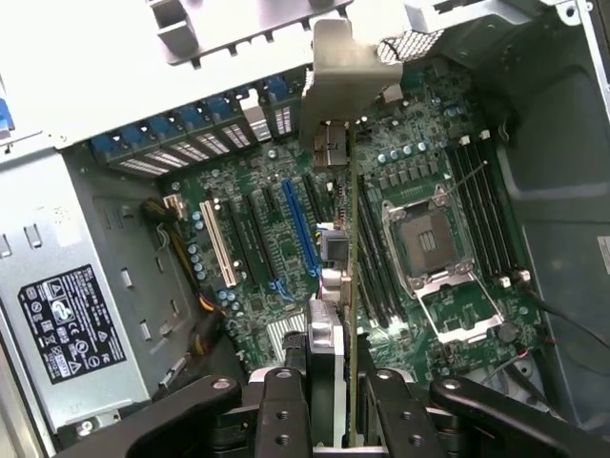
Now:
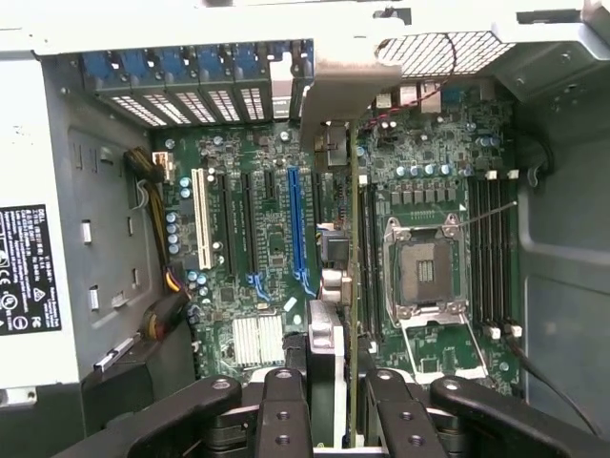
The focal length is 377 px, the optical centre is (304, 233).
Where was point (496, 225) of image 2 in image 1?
[482, 184]
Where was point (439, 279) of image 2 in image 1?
[442, 245]
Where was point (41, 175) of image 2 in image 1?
[82, 241]
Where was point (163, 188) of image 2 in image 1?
[179, 225]
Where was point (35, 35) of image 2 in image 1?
[53, 134]
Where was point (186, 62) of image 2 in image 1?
[171, 120]
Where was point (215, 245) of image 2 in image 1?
[236, 264]
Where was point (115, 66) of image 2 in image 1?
[116, 138]
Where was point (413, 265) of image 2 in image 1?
[415, 239]
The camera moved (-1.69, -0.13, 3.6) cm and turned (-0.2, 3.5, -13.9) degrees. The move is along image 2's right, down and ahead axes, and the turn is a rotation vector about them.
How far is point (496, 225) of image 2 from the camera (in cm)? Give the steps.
Same point in image 1: (482, 184)
Lens distortion: small
Corrected for the turn = (482, 184) rotated by (0.2, -3.5, 13.9) degrees = (461, 224)
Parallax in x = 461 - 496 = -35 px
Pixels from centre = 461 - 304 = 157 px
Depth = (focal length * move right - pixels from centre * move ahead) / parallax = (377 * (-1.69) - 157 * 3.6) / (-35) = (-637.13 - 565.2) / (-35) = -1202.33 / (-35) = 34.4 cm
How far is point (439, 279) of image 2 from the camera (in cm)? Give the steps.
Same point in image 1: (442, 245)
Lens distortion: small
Corrected for the turn = (442, 245) rotated by (0.2, -3.5, 13.9) degrees = (410, 273)
Parallax in x = 410 - 439 = -29 px
Pixels from centre = 410 - 304 = 106 px
Depth = (focal length * move right - pixels from centre * move ahead) / parallax = (377 * (-1.69) - 106 * 3.6) / (-29) = (-637.13 - 381.6) / (-29) = -1018.73 / (-29) = 35.1 cm
